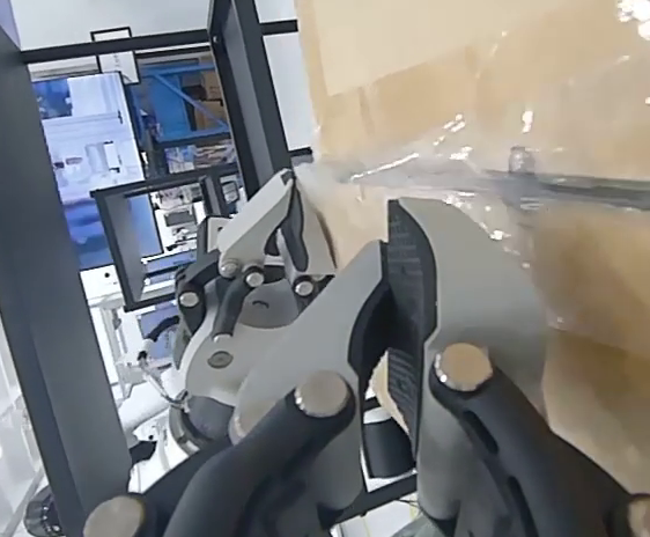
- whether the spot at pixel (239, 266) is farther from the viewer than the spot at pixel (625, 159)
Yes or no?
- yes
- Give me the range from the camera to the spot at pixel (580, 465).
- 72 millimetres
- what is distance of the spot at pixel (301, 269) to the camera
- 283 millimetres
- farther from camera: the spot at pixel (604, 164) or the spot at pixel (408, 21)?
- the spot at pixel (408, 21)
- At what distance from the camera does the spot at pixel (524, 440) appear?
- 74 millimetres
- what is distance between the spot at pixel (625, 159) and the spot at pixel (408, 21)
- 87 millimetres
